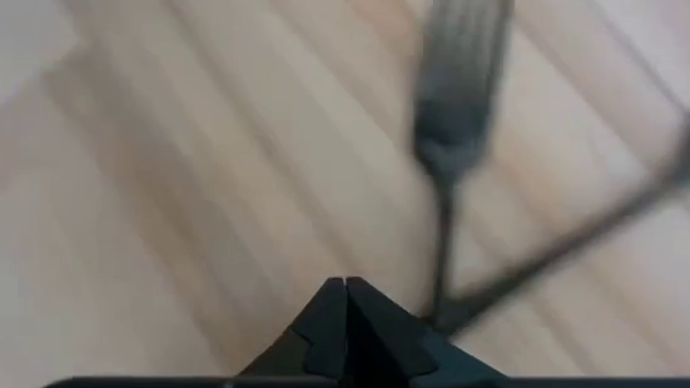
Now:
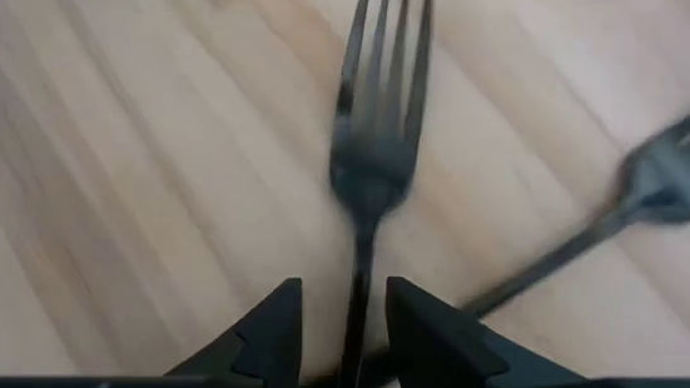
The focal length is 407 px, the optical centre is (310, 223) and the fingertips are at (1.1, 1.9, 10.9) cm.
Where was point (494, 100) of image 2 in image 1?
[566, 72]
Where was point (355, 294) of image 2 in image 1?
[438, 248]
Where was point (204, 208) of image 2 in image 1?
[299, 173]
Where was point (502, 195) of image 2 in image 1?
[571, 160]
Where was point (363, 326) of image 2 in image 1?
[448, 275]
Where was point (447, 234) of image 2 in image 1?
[518, 194]
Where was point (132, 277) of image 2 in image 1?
[236, 238]
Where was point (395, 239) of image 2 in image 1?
[471, 197]
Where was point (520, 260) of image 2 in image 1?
[583, 219]
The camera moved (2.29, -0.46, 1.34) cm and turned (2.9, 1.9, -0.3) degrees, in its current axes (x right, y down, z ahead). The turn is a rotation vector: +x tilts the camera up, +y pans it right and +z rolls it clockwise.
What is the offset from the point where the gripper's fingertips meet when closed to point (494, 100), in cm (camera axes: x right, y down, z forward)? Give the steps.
Match in image 1: (566, 72)
Lens distortion: small
Corrected for the turn = (566, 72) rotated by (-2.9, -1.9, 0.3) degrees = (544, 99)
Shift in x = 544 - 494 = 50 px
Pixels from centre = 544 - 310 = 234 px
Depth = (focal length * move right - pixels from centre * move ahead) / shift = (407 * 2.29 - 234 * 1.34) / 50 = (932.03 - 313.56) / 50 = 618.47 / 50 = 12.4 cm
Right of the camera = (x - centre x) * depth / focal length = (494 - 310) * 12.4 / 407 = 5.6 cm
Down from the camera = (y - centre y) * depth / focal length = (100 - 223) * 12.4 / 407 = -3.7 cm
Offset = (right, down, depth) - fingertips = (5.6, -3.7, 12.4) - (1.1, 1.9, 10.9) = (4.5, -5.6, 1.5) cm
Between the fingers? no
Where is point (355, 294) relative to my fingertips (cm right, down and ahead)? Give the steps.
Match in image 1: (438, 248)
Lens distortion: small
Corrected for the turn = (438, 248) rotated by (-2.9, -1.9, 0.3) degrees = (424, 269)
Shift in x = 424 - 355 = 69 px
Pixels from centre = 424 - 310 = 114 px
Depth = (focal length * move right - pixels from centre * move ahead) / shift = (407 * 2.29 - 114 * 1.34) / 69 = (932.03 - 152.76) / 69 = 779.27 / 69 = 11.3 cm
Right of the camera = (x - centre x) * depth / focal length = (355 - 310) * 11.3 / 407 = 1.2 cm
Down from the camera = (y - centre y) * depth / focal length = (294 - 223) * 11.3 / 407 = 2.0 cm
Offset = (right, down, depth) - fingertips = (1.2, 2.0, 11.3) - (1.1, 1.9, 10.9) = (0.1, 0.1, 0.4) cm
Between the fingers? yes
